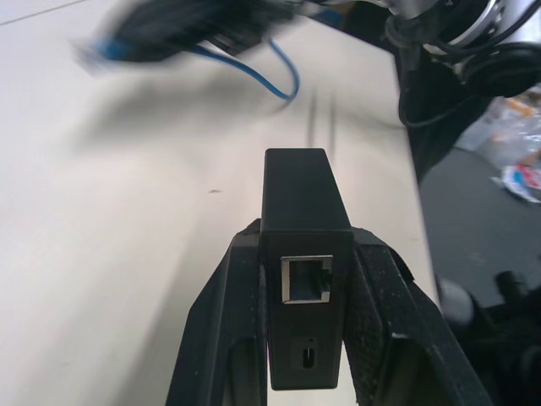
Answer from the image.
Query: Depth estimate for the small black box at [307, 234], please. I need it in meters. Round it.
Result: 0.07 meters
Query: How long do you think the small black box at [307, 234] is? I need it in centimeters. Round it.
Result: 7 centimeters
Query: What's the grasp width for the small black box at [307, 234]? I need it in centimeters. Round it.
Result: 2 centimeters
